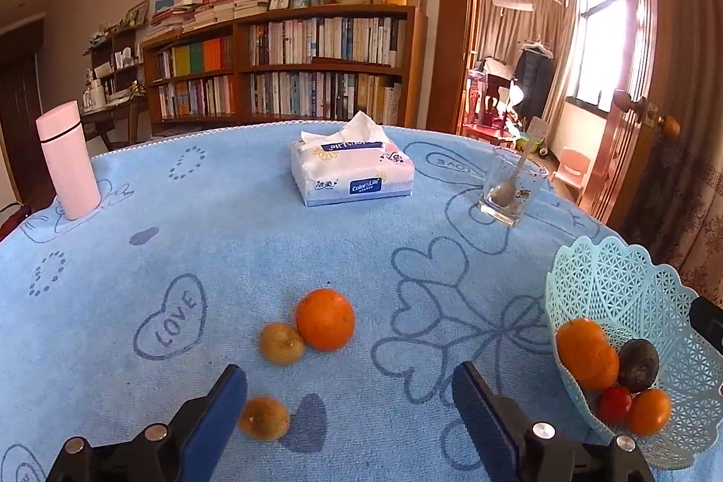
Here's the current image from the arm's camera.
Grasp planning: width of the orange at pixel x=325, y=317 in mm?
38 mm
How wide does the hand have to open to take the small brown fruit at pixel x=279, y=341 in mm?
29 mm
